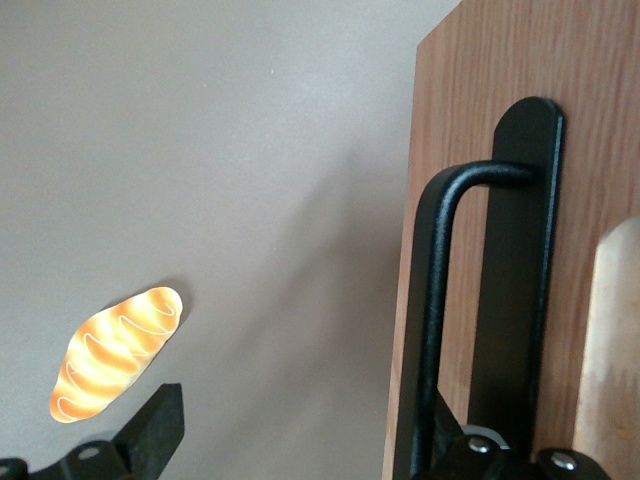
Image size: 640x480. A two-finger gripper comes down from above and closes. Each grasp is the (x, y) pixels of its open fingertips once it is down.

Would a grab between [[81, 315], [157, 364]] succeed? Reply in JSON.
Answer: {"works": true}

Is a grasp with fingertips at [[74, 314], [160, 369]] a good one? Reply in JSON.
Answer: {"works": true}

